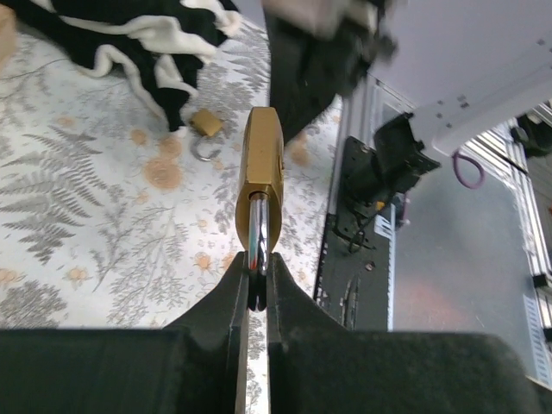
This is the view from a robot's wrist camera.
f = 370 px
Can you measure point column 254, row 346 to the padlock at column 260, row 172 in centimeters? Return JSON. -> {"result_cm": 6.0}
dist point column 333, row 206 to point column 406, row 83 in centimeters? Return JSON. -> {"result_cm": 39.5}
distance camera the padlock at column 260, row 172
Answer in centimeters. Return JSON. -> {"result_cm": 12.4}
Estimate, in the real 3D scene, the distance from point column 489, row 286 to point column 174, row 312. Answer in centimeters. Return JSON. -> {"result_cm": 58.0}
How far from point column 536, row 387 is point column 549, row 383 in centimeters? Return JSON. -> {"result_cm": 7.2}
Identify the one closer to the camera: point column 549, row 383 or point column 406, row 83. Return JSON. -> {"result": "point column 549, row 383"}
What's the camera's distance to point column 536, row 387 in centimeters? Return JSON. -> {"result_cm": 60.9}
Going by depth from the camera, is point column 333, row 206 the nearer one relative to point column 174, row 312? Return JSON. -> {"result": false}
